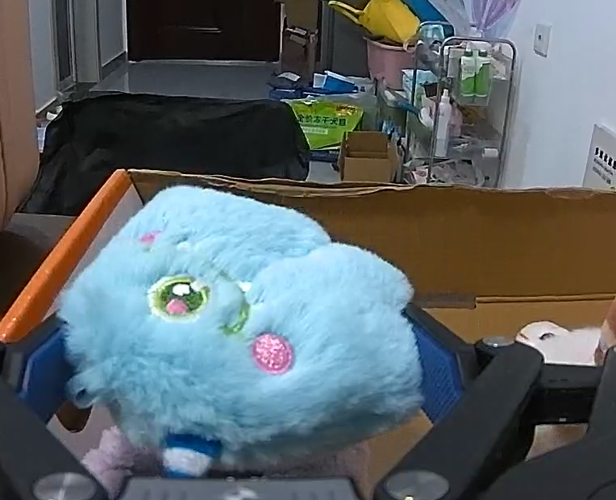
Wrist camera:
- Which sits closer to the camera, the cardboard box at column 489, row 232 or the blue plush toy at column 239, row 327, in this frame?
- the blue plush toy
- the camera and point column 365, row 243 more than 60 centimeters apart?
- no
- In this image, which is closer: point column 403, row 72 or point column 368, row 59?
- point column 403, row 72
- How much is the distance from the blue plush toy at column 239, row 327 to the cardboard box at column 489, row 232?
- 22 centimeters
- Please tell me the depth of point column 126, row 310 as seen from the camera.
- 12 centimeters
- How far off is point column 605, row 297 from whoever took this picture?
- 33 centimeters
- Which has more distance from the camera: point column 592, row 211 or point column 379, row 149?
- point column 379, row 149
